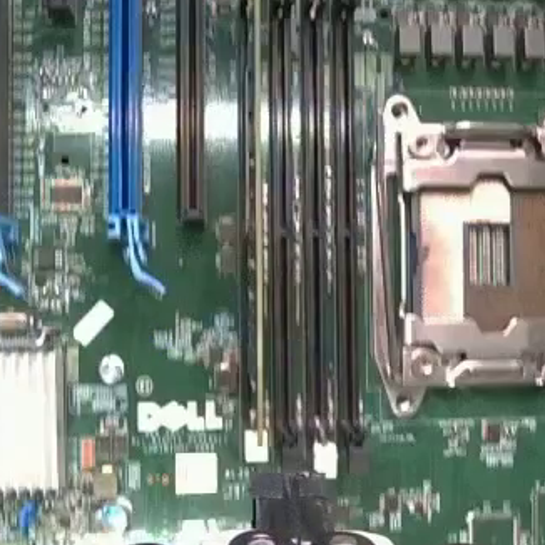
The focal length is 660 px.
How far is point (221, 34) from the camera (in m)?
0.211
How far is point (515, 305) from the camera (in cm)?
21.4
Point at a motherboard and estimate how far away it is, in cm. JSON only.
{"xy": [268, 186], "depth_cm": 21.0}
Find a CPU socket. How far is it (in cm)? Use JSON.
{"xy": [483, 248], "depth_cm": 21.4}
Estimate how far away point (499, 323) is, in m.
0.213
